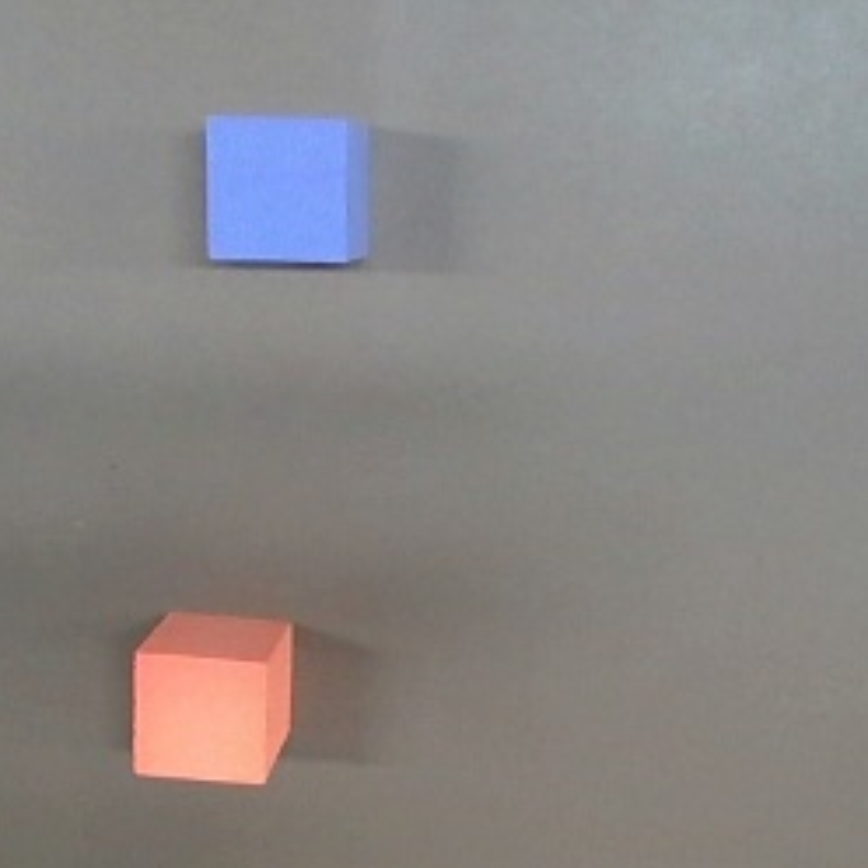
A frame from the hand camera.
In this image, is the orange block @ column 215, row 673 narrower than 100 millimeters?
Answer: Yes.
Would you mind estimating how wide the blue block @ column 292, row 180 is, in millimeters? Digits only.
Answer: 67
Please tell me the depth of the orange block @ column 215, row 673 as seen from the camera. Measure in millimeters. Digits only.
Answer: 616
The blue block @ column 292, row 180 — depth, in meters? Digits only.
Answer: 0.566
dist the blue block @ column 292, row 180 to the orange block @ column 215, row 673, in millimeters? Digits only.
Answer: 224
